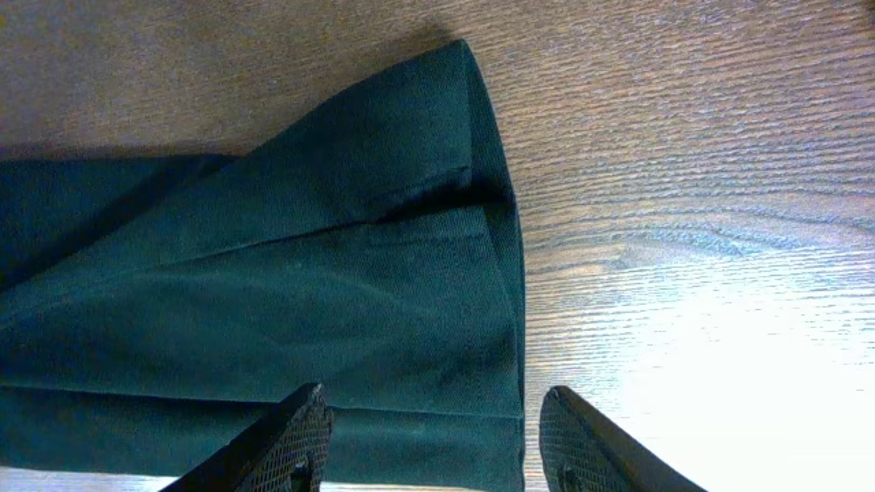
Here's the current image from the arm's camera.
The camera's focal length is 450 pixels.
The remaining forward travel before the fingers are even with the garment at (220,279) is 0.108 m.
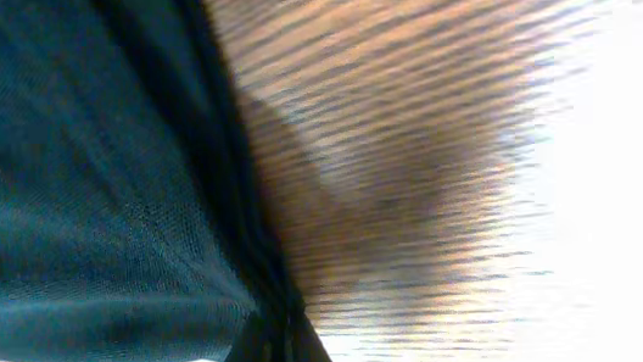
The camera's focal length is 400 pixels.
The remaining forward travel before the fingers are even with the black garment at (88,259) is 0.024 m.
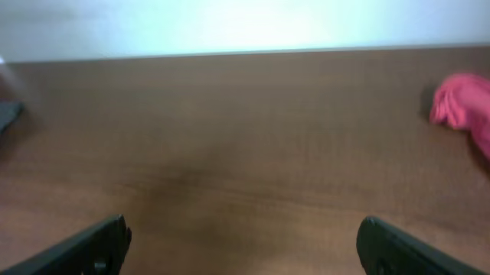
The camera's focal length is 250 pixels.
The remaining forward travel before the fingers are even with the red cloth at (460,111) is 0.246 m.
